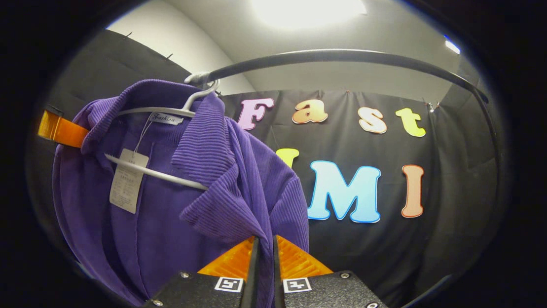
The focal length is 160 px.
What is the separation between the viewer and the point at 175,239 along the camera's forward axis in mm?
136

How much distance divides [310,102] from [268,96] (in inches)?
14.11

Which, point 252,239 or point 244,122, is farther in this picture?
point 244,122

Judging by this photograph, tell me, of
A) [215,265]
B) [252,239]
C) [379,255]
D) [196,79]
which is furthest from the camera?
[379,255]

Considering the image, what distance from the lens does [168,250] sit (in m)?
0.126

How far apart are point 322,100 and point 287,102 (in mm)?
264

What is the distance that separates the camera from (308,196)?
71.9 cm

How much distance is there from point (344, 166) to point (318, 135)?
270mm

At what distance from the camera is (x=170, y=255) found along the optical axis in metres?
0.123

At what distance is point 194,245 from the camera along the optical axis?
138 mm

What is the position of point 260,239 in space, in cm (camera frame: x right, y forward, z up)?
(-1.1, 11.9, -8.4)

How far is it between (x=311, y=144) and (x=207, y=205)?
0.828m

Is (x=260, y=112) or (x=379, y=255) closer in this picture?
(x=379, y=255)

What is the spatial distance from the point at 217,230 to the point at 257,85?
3.072m

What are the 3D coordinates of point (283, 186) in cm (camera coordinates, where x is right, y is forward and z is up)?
(1.4, 20.1, -4.7)

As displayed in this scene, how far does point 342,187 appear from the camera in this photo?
675 mm

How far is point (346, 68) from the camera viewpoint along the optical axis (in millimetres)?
1892

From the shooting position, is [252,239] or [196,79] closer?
[252,239]

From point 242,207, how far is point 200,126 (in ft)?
0.336

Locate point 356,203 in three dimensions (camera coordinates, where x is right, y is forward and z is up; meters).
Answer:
(0.384, 0.618, -0.249)

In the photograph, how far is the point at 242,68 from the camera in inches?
7.30

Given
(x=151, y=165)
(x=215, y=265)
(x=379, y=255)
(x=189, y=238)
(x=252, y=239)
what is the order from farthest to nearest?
(x=379, y=255) > (x=151, y=165) > (x=189, y=238) > (x=252, y=239) > (x=215, y=265)

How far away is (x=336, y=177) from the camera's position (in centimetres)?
70.7
